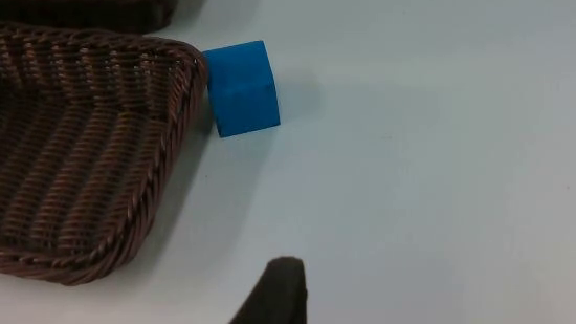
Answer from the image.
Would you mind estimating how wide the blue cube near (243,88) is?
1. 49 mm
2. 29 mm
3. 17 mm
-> 1
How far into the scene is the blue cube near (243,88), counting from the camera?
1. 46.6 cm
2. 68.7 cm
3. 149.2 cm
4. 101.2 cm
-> 1
